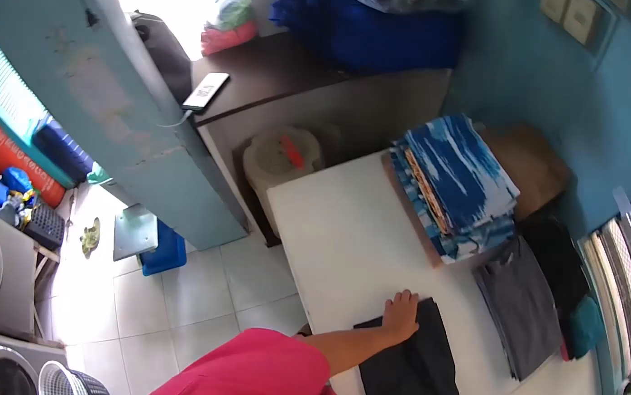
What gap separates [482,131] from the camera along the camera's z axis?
0.87 metres

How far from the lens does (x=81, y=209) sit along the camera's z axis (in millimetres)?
1698

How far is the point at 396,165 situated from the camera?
68.5 cm

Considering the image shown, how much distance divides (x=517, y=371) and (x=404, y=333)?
351 mm

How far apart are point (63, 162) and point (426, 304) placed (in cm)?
236.9

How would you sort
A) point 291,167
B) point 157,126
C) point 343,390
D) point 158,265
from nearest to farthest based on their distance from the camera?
point 343,390
point 157,126
point 291,167
point 158,265

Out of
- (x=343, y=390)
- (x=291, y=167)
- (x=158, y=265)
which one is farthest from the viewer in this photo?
(x=158, y=265)

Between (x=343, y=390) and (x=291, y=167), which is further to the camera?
(x=291, y=167)

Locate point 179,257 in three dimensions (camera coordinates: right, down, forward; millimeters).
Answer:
(-751, 330, 1392)

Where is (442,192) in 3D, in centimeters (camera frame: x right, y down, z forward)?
(26.2, -1.1, 53.5)

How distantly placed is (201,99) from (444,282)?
30.36 inches

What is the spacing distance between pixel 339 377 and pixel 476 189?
0.51 meters

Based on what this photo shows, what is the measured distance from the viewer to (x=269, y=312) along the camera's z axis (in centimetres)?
134.1

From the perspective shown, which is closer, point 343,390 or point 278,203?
point 343,390

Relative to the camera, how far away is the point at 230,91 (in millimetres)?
691

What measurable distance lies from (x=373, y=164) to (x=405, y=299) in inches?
14.61

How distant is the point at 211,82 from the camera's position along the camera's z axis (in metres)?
0.69

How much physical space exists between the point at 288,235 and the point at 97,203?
1891 mm

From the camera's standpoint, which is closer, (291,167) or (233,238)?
(291,167)

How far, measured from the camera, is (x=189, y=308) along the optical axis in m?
1.28

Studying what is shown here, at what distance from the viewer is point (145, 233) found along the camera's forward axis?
1.17 meters

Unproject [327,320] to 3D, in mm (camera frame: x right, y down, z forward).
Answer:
(30, 278, 590)

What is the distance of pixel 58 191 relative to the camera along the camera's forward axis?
1539 mm
